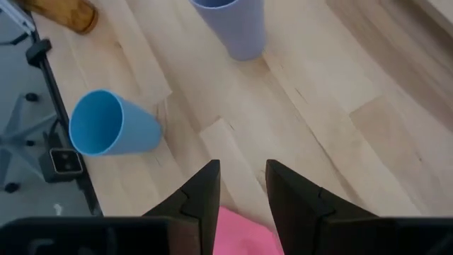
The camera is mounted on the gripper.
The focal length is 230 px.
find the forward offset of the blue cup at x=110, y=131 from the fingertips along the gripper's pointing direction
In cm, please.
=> 20.8 centimeters
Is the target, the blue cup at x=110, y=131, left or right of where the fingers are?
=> left
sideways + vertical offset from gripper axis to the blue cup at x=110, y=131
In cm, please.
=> left by 17.3 centimeters and down by 6.1 centimeters
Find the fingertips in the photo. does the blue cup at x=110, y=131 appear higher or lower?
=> higher
